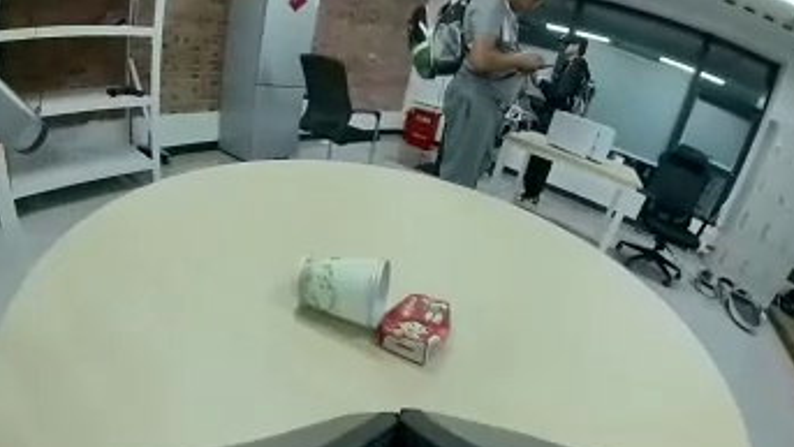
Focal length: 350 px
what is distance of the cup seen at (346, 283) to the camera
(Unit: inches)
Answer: 13.6 inches
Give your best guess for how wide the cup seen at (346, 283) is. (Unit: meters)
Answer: 0.064 meters
